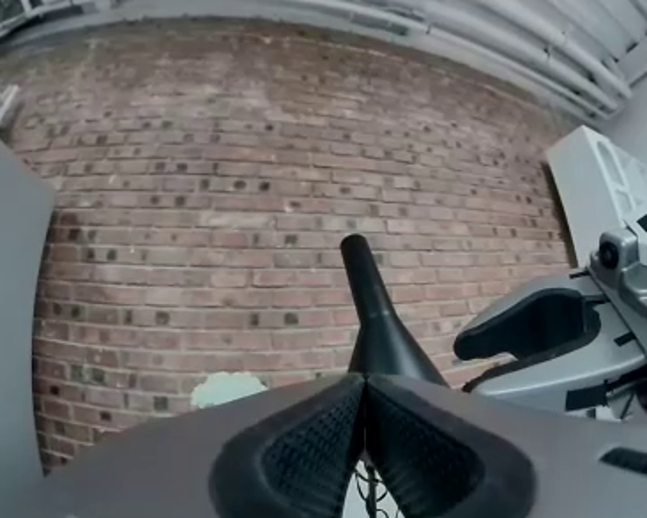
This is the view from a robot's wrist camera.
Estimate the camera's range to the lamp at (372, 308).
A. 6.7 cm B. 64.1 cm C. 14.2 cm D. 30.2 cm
D
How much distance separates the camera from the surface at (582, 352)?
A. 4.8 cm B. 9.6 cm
B
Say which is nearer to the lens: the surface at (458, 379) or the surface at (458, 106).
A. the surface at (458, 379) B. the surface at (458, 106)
A
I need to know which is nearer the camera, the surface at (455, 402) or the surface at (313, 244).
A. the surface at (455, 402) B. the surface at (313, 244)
A
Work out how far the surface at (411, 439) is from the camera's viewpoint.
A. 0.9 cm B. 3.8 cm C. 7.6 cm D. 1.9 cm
C
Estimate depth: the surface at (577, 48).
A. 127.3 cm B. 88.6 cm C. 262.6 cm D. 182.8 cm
B
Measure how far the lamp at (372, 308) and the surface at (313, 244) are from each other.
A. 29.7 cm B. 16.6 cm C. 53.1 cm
C
